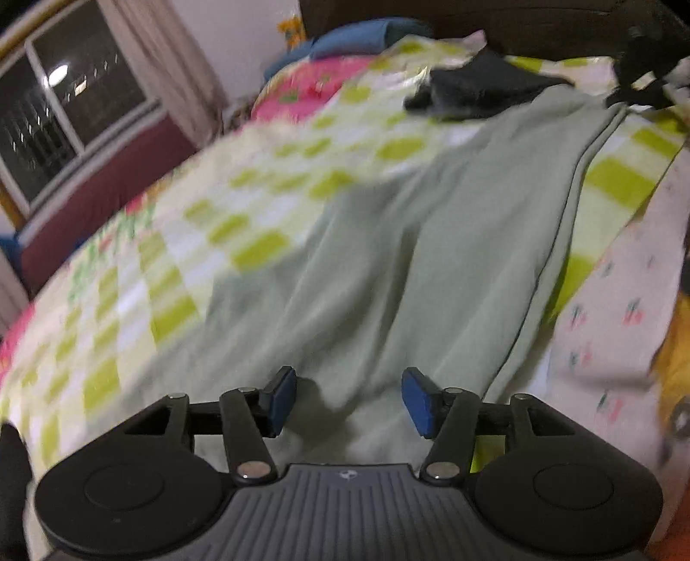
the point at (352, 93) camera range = 0.634 metres.
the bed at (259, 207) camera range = 0.399 metres.
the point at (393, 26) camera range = 0.575 metres.
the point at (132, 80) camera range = 1.519 metres.
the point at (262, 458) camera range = 0.064 metres.
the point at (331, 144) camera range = 0.507 metres.
